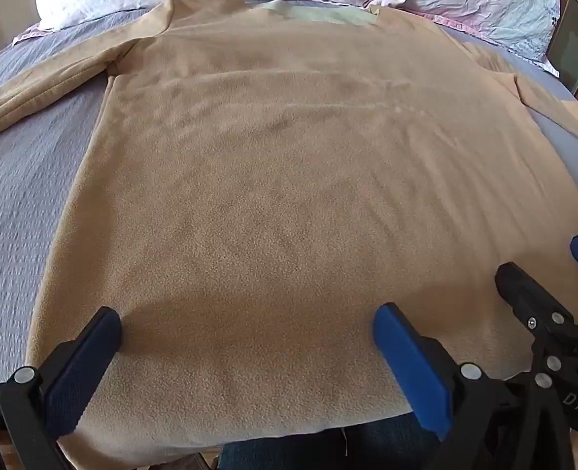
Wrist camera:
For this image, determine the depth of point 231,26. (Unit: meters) 0.249 m
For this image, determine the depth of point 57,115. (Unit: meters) 0.170 m
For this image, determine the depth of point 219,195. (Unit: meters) 0.141 m
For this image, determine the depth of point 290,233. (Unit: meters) 0.135 m
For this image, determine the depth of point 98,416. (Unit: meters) 0.083 m
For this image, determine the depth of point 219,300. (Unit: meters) 0.115 m
